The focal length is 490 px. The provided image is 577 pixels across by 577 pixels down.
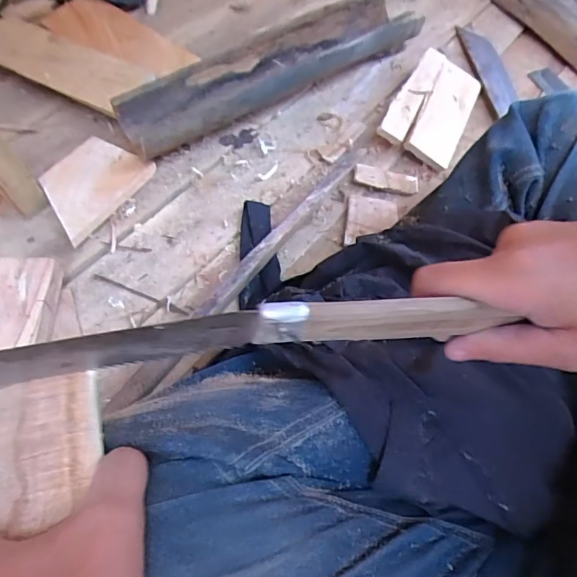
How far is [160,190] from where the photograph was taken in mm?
585

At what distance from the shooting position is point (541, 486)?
278mm

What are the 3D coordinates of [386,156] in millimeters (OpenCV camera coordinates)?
(125, -169, 636)

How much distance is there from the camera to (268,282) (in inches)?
20.61

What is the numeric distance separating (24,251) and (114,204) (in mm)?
111

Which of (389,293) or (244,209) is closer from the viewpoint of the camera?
(389,293)

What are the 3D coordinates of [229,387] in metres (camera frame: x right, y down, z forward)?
(-0.035, 0.058, 0.283)

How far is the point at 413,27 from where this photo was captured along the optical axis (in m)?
0.690

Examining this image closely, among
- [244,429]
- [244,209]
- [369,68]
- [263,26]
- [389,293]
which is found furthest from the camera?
[263,26]

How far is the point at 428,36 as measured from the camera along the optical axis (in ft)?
2.465

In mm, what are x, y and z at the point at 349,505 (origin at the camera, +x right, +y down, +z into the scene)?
(31, 111, 249)

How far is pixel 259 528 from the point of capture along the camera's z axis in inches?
8.50

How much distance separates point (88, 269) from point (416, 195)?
390 millimetres

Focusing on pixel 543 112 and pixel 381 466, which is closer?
pixel 381 466

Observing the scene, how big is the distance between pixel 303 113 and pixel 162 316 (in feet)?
1.152

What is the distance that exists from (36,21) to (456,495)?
791 mm

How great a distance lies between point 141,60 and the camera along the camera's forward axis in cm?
65.5

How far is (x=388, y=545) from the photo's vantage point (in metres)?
0.236

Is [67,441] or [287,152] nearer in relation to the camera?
[67,441]

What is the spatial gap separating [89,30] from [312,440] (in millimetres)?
684

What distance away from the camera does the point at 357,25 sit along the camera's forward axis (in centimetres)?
73.0

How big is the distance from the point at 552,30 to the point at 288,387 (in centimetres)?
76.8

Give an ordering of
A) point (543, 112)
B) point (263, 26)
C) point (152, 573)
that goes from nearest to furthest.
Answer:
point (152, 573), point (543, 112), point (263, 26)
